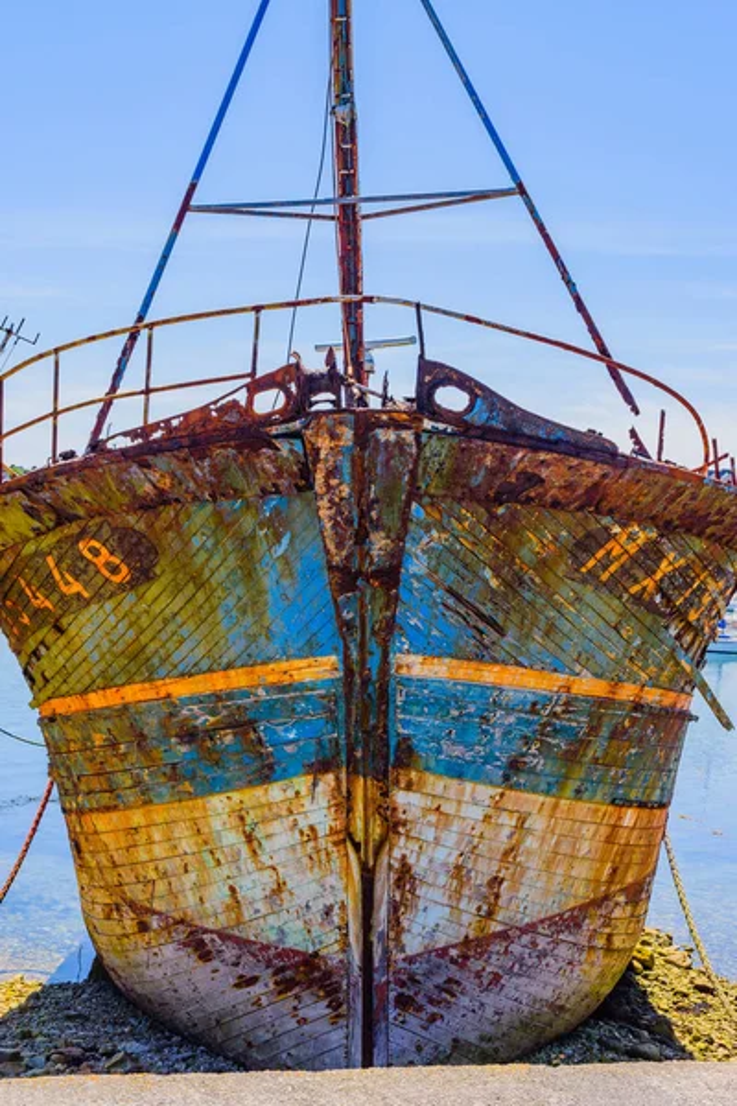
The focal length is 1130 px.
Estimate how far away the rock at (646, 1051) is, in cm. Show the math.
Endpoints: (624, 1051), (662, 1053)
True span ≈ 20.1 cm
Span in the image = √((662 − 624)² + (1053 − 1051)²) = 38 px
Distance from the camera = focal length × true span / span in the image = 1130 × 20.1 / 38 = 597.7 cm
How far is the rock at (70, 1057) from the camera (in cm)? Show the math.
Endpoints: (50, 1056), (85, 1056)
True span ≈ 17.1 cm
Span in the image = 85 − 50 = 35 px
Distance from the camera = focal length × true span / span in the image = 1130 × 17.1 / 35 = 552.1 cm
